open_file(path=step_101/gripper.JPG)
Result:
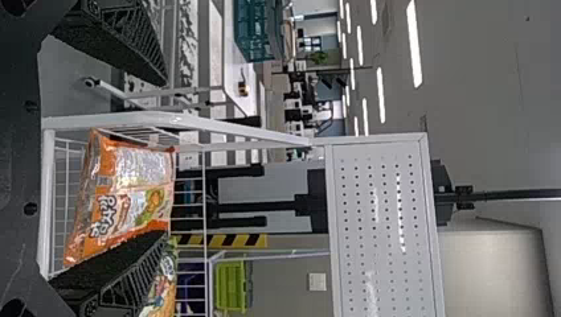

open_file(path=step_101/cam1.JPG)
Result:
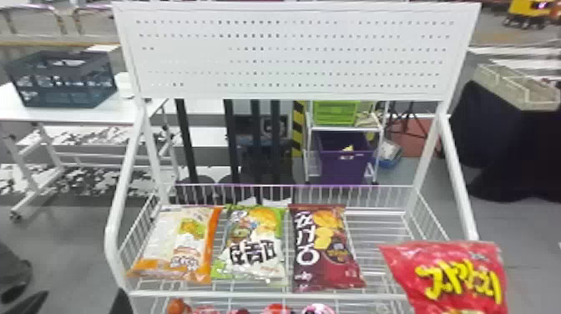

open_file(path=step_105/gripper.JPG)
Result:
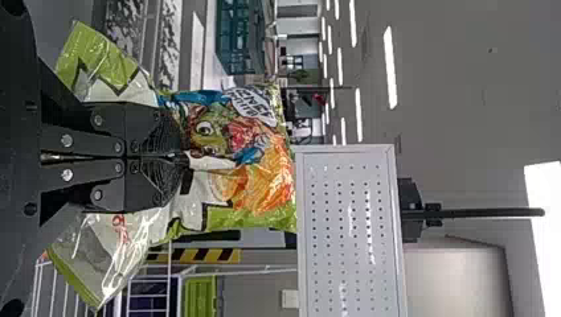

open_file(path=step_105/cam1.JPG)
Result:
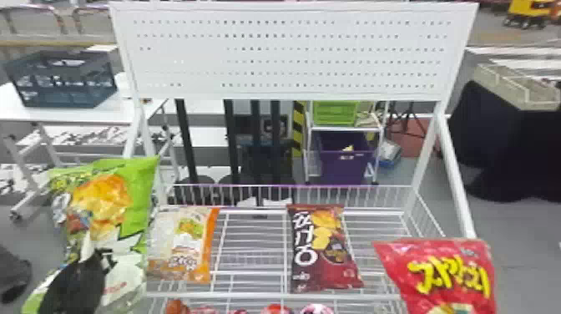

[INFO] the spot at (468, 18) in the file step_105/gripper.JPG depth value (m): 2.43
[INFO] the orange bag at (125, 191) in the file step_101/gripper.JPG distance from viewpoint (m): 0.43
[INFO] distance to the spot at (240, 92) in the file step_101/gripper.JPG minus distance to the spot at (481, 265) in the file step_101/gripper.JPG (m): -0.27
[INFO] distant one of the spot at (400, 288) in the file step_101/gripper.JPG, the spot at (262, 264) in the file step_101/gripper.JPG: spot at (262, 264) in the file step_101/gripper.JPG
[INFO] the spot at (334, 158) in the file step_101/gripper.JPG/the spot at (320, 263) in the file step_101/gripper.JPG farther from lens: spot at (320, 263) in the file step_101/gripper.JPG
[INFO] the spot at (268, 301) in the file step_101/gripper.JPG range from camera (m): 2.18
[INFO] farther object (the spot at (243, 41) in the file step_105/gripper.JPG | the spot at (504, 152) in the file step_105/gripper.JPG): spot at (504, 152) in the file step_105/gripper.JPG
